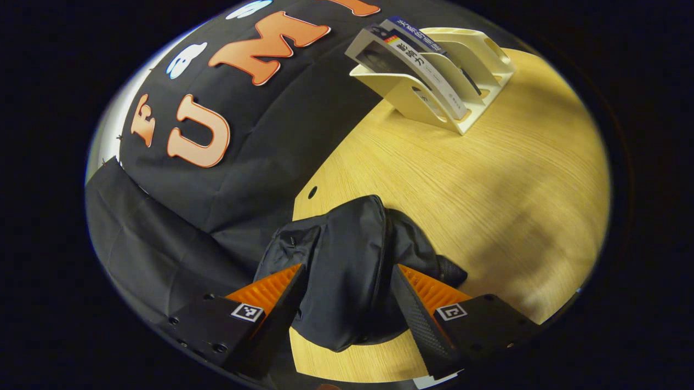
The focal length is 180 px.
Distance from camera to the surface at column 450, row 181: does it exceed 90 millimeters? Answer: Yes
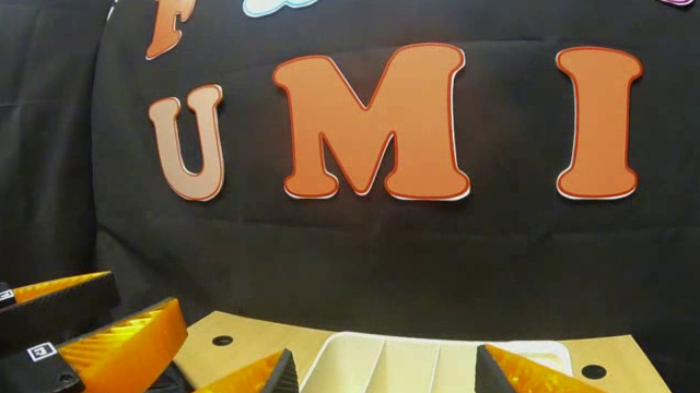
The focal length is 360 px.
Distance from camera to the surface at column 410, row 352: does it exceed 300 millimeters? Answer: Yes
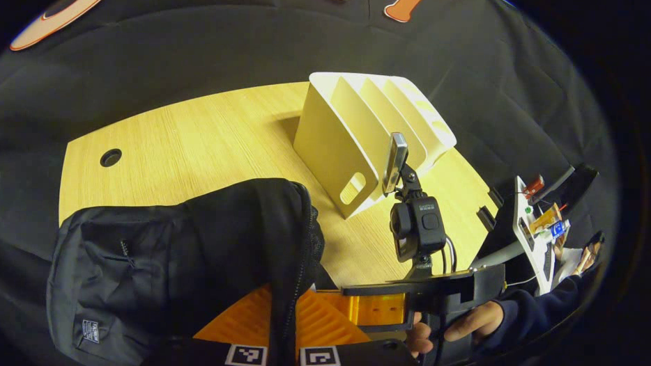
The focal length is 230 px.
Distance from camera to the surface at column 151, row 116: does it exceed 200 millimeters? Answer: Yes
